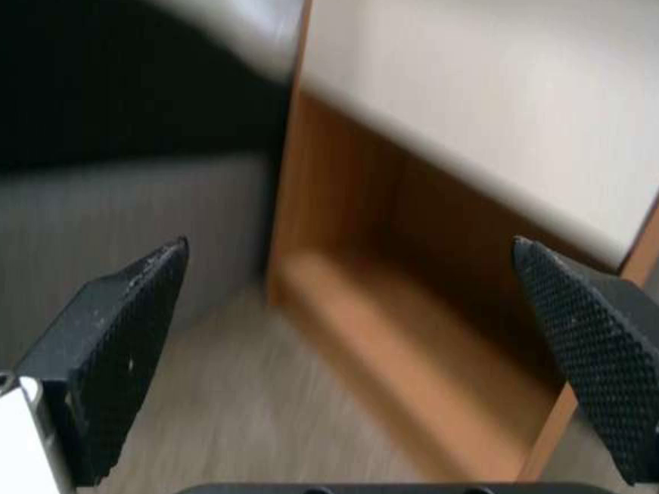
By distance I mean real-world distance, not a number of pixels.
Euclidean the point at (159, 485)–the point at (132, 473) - 1.1 inches.
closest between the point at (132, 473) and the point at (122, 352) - The point at (122, 352).
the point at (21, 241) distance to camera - 13.5 inches.
